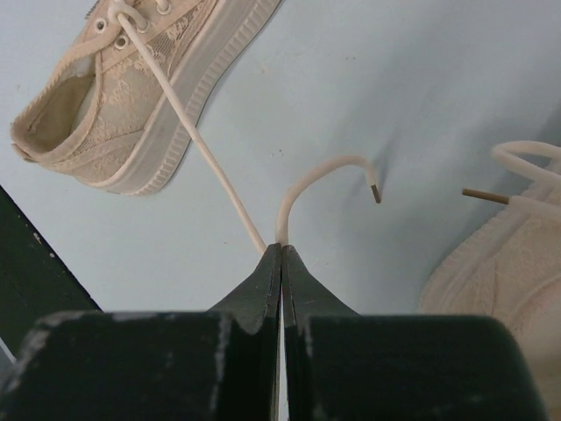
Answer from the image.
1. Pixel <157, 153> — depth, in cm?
23.9 cm
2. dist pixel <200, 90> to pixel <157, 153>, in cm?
5.3 cm
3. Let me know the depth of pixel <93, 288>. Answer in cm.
30.7 cm
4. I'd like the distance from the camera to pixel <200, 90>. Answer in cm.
23.7 cm
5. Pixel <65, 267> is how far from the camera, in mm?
319 mm
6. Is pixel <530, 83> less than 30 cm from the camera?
Yes
